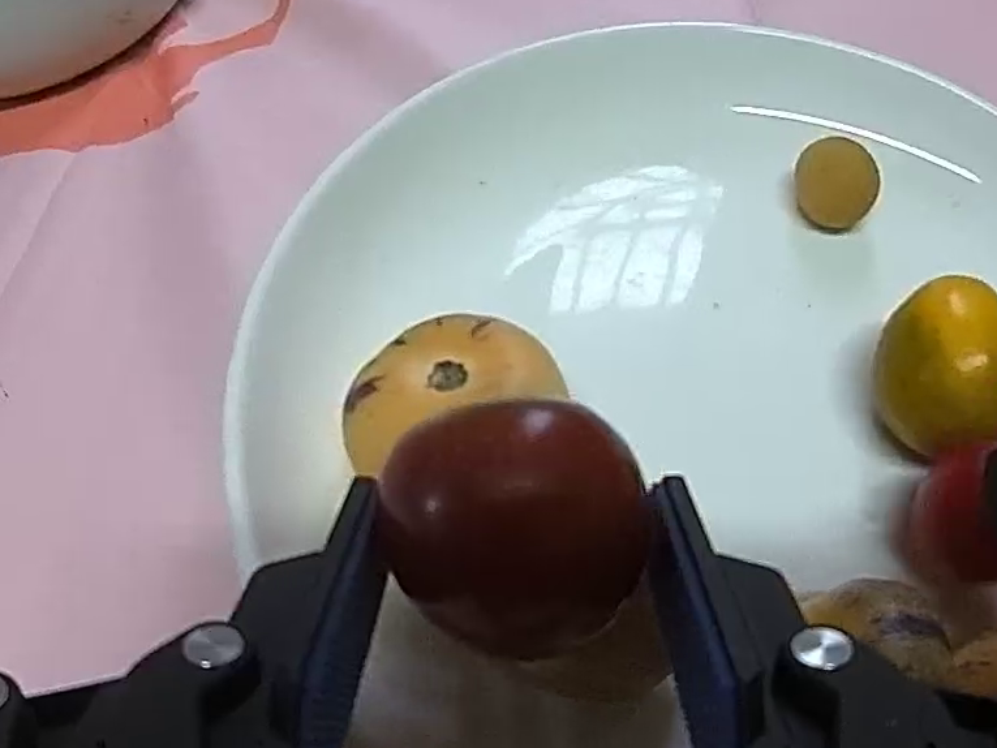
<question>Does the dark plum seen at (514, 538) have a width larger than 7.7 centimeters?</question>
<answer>nope</answer>
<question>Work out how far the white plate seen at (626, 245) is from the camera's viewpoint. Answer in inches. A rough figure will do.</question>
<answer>approximately 9 inches</answer>
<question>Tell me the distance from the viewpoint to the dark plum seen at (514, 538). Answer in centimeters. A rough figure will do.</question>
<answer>approximately 10 centimeters</answer>
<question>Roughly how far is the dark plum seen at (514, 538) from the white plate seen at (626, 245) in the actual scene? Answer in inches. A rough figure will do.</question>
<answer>approximately 5 inches</answer>
